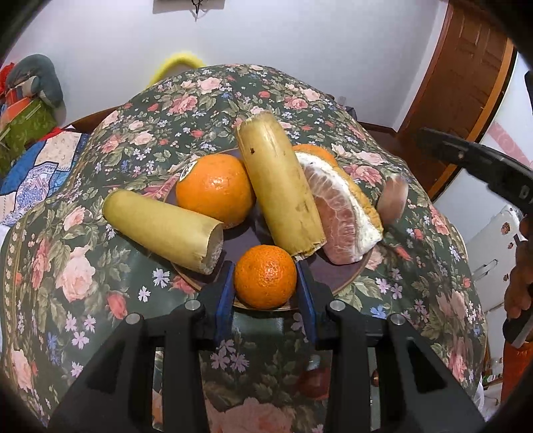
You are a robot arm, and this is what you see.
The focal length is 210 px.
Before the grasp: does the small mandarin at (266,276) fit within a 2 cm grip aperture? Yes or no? no
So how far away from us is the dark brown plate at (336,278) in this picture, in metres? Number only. 0.135
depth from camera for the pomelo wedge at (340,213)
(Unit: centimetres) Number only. 13.8
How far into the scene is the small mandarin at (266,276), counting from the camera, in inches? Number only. 3.9
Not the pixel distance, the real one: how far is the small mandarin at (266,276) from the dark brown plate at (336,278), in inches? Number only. 2.5
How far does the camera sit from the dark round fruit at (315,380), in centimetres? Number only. 10.4
